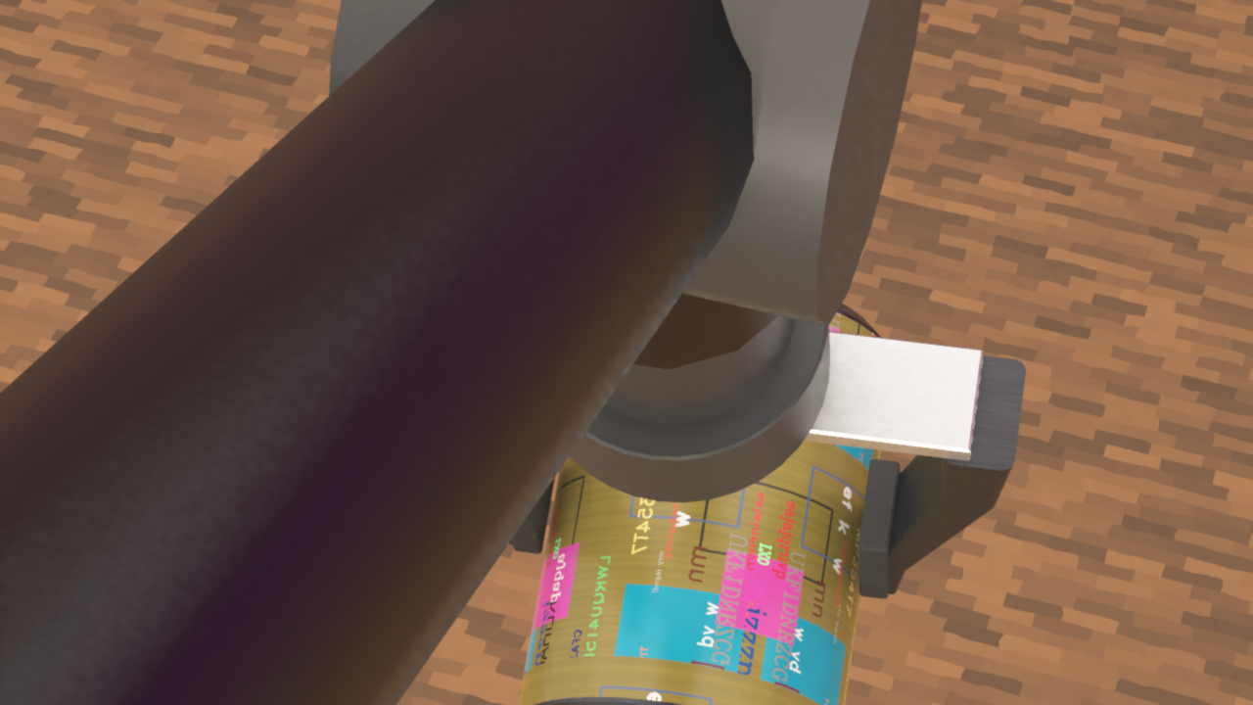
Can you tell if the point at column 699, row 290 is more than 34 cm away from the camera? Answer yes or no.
Yes.

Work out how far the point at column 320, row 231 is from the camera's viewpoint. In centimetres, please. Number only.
41.3

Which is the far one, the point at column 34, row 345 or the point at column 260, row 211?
point at column 34, row 345

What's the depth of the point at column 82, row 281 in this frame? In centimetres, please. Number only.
225.5

